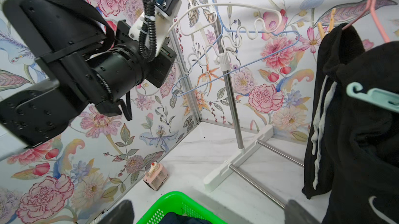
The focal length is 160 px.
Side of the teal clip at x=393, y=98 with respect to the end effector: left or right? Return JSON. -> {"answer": "right"}
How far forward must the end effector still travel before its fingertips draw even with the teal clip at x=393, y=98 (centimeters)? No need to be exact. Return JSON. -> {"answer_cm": 8}
